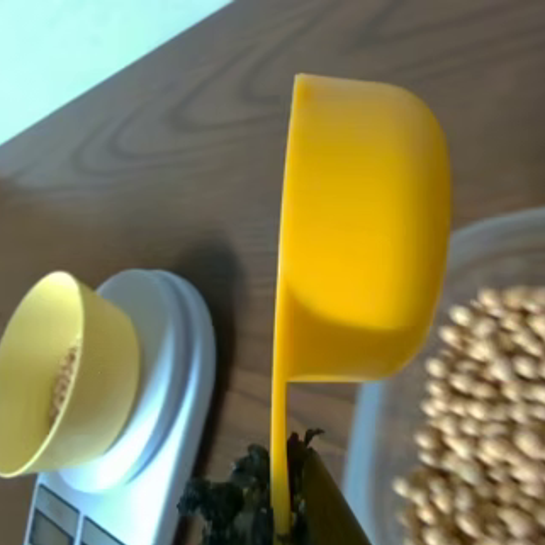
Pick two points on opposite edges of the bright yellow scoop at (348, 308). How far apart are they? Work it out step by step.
Actual span ≈ 2.8 cm
Edges: (277, 303), (431, 314)
Span in the image = sqrt((431 - 277)^2 + (314 - 303)^2) = 154 px
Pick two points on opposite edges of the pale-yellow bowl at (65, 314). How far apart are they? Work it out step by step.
Actual span ≈ 9.7 cm
Edges: (33, 472), (92, 293)
Span in the image = sqrt((92 - 33)^2 + (472 - 293)^2) = 188 px
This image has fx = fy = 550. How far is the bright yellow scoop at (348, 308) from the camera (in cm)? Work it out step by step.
Distance from the camera = focal length * actual span / span in the image = 550 * 2.8 / 154 = 10.0 cm
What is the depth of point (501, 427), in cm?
15.1
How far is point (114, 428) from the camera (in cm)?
30.1
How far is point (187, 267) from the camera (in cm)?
38.9
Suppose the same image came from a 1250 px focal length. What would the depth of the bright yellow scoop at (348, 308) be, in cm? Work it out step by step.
Distance from the camera = focal length * actual span / span in the image = 1250 * 2.8 / 154 = 22.7 cm
